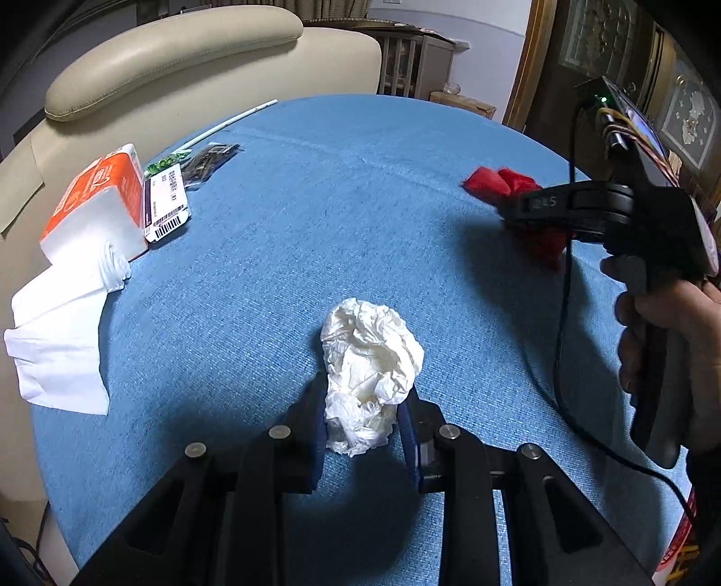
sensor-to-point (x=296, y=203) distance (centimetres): 21.5
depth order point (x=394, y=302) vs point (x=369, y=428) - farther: point (x=394, y=302)
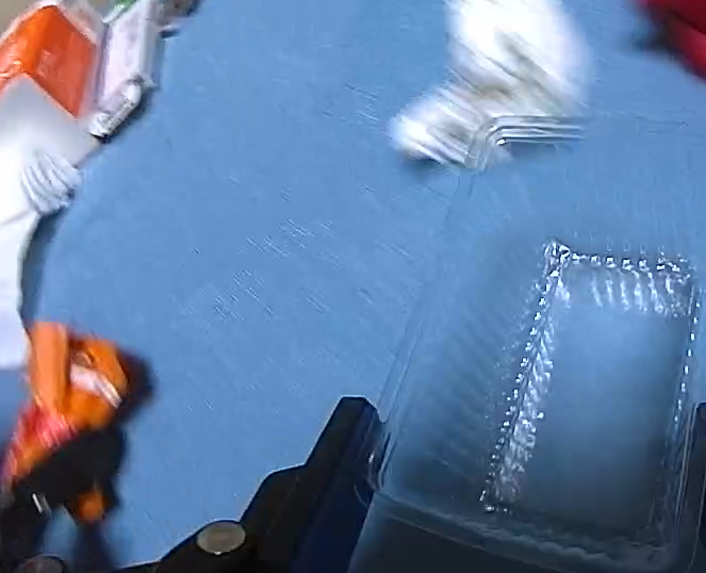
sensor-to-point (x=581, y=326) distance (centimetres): 14.8
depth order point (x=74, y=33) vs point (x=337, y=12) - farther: point (x=74, y=33)
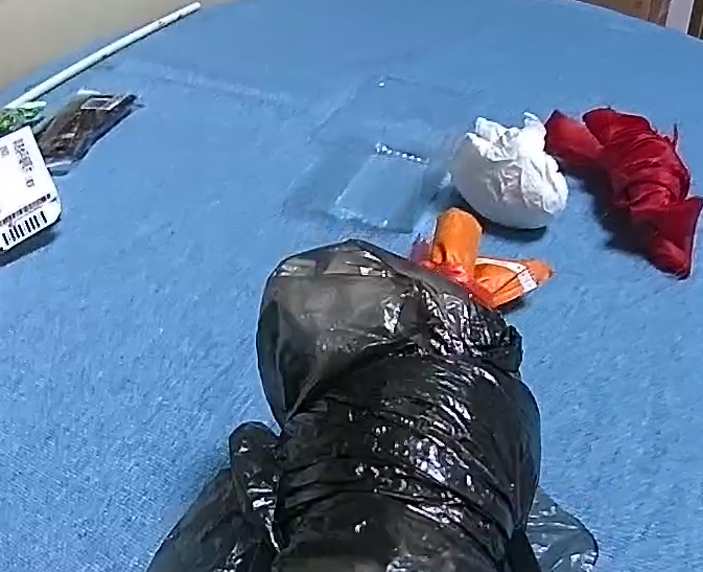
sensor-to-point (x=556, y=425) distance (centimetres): 20.7
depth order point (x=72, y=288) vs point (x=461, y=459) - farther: point (x=72, y=288)
